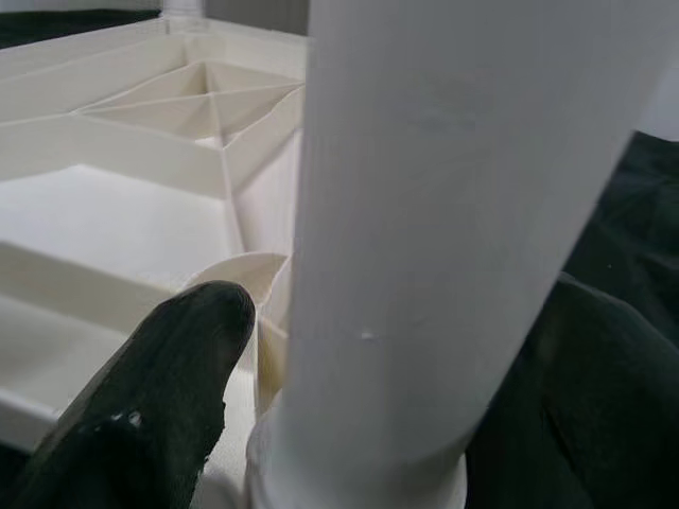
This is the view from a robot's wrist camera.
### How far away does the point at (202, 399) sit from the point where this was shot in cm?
7.1cm

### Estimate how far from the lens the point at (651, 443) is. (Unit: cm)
6.0cm

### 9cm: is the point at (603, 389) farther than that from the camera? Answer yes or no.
no

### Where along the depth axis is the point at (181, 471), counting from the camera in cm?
6.4cm

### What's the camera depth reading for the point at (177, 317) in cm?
7.3cm

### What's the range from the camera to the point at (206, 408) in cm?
7.2cm

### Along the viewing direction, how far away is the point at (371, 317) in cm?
5.7cm

